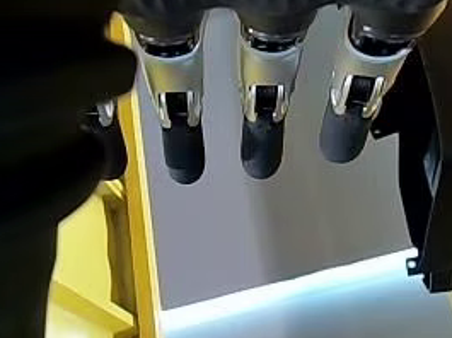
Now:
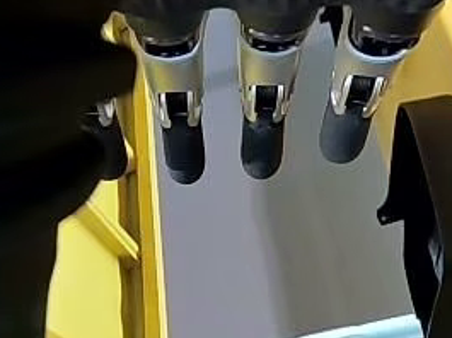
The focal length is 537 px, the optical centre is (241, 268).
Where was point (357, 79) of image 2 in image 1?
on the gripper
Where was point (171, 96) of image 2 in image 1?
on the gripper
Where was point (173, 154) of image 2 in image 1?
on the gripper
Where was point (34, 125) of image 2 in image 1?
on the gripper
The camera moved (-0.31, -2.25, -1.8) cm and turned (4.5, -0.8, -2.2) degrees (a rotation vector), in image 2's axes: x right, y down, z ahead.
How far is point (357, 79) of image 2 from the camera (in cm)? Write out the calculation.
In image 1: it moves with the camera, so can't triangulate
Depth ≈ 14.4 cm
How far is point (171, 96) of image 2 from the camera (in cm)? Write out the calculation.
In image 1: it moves with the camera, so can't triangulate
Depth ≈ 16.3 cm
